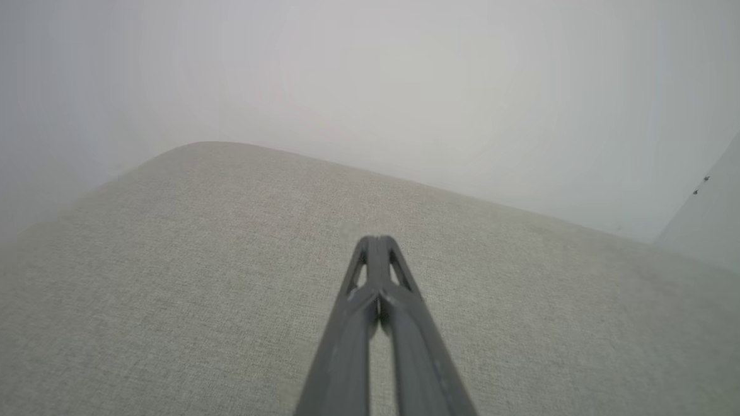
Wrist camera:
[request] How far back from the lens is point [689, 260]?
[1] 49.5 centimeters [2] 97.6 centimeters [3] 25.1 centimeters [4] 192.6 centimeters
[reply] 1
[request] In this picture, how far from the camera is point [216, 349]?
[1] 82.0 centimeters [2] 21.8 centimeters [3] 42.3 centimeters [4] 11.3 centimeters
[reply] 2
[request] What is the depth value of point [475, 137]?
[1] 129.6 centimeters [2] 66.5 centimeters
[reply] 2
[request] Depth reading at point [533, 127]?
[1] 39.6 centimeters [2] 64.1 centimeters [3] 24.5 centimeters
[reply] 2
